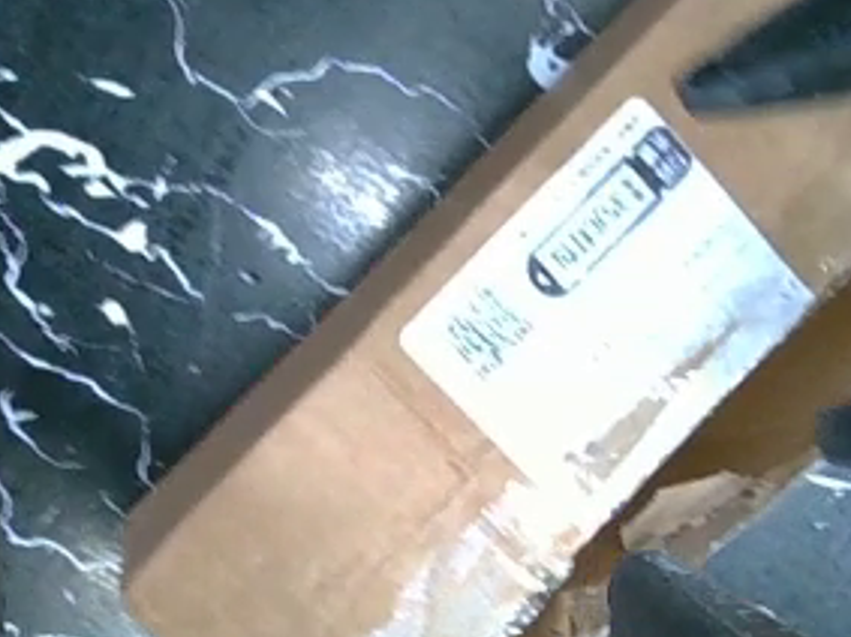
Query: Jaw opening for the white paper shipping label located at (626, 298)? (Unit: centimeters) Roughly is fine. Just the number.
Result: 8
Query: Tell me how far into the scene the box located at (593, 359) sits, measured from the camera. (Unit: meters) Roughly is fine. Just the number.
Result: 0.26
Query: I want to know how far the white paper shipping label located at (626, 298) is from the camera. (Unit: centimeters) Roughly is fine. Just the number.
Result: 26
